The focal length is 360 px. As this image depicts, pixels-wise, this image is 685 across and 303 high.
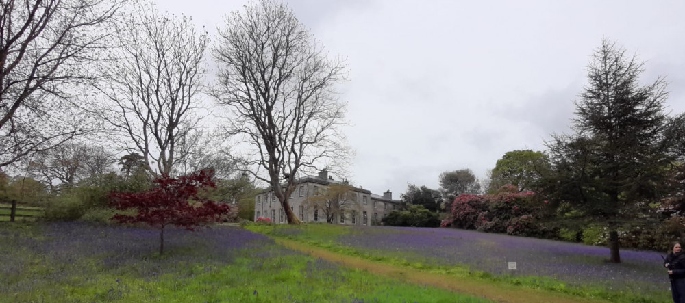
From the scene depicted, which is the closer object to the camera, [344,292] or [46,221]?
[344,292]

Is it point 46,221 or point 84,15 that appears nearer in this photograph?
point 84,15

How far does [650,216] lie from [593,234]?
10392mm

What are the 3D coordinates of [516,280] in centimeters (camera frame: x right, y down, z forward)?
(467, 347, 972)

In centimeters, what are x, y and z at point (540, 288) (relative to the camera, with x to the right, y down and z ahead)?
(499, 348, 917)

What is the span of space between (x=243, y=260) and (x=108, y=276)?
11.1 feet

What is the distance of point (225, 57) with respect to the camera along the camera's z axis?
86.8 feet

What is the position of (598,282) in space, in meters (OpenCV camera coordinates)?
(6.53, 3.36, 9.26)

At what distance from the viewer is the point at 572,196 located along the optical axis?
13.4 metres

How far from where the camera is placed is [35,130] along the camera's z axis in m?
11.4

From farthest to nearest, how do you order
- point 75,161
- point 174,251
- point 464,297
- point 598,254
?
point 75,161, point 598,254, point 174,251, point 464,297

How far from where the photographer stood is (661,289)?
875 cm

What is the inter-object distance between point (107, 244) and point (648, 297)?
1529 cm

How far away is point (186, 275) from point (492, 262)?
9660mm

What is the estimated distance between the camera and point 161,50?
24.6 m

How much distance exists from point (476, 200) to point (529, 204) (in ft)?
68.6

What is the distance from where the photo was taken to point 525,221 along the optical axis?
2823 cm

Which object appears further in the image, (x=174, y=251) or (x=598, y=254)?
(x=598, y=254)

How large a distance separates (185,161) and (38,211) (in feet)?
42.9

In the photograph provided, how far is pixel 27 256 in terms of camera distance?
952 cm

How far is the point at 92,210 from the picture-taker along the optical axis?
19750 mm

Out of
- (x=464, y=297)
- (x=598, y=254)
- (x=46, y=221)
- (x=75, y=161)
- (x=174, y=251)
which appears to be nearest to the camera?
(x=464, y=297)

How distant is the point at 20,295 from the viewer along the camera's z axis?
20.0ft
